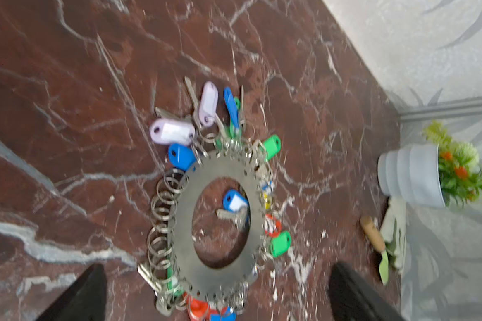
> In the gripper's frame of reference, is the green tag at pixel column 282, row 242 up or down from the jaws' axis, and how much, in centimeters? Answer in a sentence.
The gripper's vertical error to the green tag at pixel column 282, row 242, expressed in its own frame, is 21.5cm down.
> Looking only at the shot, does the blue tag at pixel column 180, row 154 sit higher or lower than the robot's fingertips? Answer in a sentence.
In the shot, the blue tag at pixel column 180, row 154 appears higher than the robot's fingertips.
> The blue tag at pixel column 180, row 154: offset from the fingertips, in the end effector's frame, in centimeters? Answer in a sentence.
In the end effector's own frame, reaching the blue tag at pixel column 180, row 154 takes a move of 3.4cm left, 6.0cm down and 16.4cm forward.
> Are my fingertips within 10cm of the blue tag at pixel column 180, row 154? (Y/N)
N
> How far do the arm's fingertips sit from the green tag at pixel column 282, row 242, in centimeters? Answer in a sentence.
The gap between the jaw tips and the green tag at pixel column 282, row 242 is about 30.7cm.
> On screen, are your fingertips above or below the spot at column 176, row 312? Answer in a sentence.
In the photo, the fingertips are above the spot at column 176, row 312.
